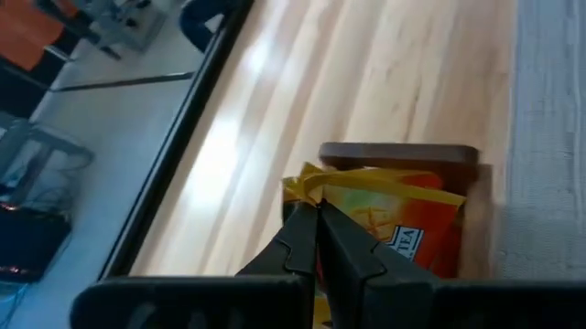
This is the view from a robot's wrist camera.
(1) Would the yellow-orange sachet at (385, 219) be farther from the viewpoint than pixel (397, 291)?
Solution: yep
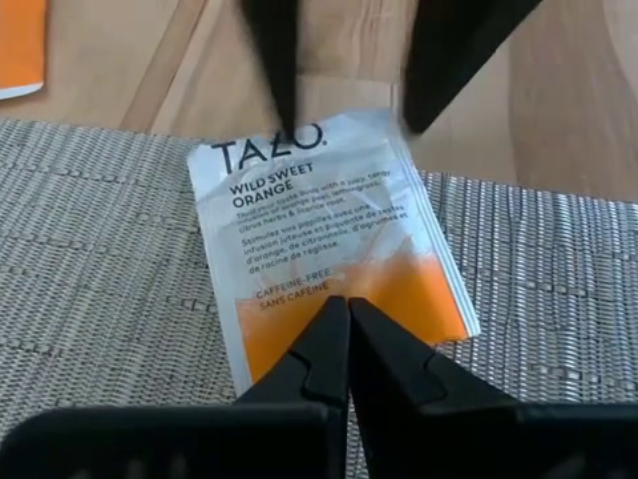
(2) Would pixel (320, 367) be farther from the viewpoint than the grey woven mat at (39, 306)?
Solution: nope
